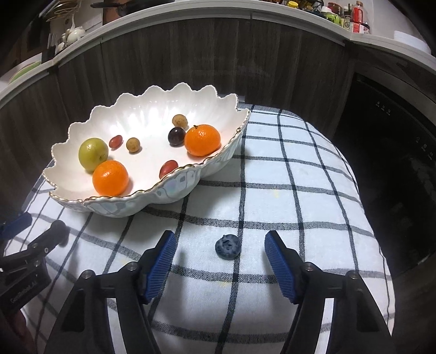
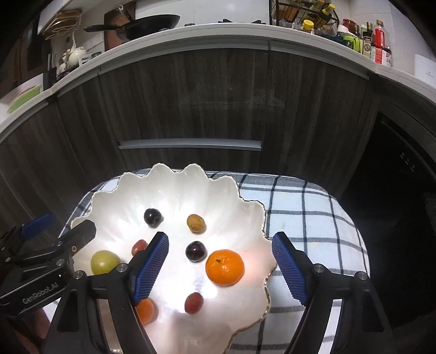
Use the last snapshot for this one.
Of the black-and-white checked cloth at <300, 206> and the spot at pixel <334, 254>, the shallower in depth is the spot at pixel <334, 254>.
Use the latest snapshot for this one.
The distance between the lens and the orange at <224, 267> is 173 millimetres.
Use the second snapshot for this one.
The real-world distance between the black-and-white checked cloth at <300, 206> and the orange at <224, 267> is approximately 181 millimetres.
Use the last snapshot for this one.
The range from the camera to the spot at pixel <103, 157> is 674 millimetres.
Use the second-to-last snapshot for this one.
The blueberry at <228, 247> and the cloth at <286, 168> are 137 millimetres apart.
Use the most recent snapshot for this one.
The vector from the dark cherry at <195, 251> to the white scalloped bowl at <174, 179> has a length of 123 millimetres.
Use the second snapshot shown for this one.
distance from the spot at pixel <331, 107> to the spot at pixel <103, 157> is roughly 975 millimetres
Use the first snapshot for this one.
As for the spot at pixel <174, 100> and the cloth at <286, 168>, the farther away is the spot at pixel <174, 100>.
